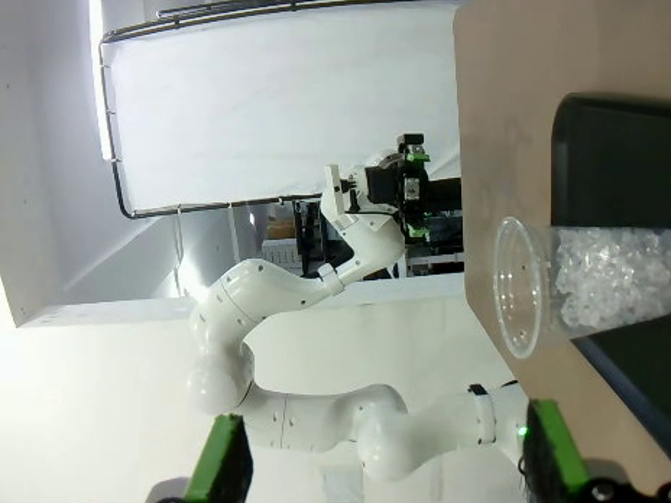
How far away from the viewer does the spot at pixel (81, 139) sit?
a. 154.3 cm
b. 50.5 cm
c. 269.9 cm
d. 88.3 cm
c.
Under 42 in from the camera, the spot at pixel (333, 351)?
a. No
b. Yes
a.
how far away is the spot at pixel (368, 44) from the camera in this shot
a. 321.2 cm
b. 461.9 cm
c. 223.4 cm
c.
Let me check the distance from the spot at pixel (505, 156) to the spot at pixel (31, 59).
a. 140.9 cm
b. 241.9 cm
b.
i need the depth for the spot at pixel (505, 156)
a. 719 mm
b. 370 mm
a.
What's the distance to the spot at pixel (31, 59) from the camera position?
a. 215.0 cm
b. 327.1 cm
a.
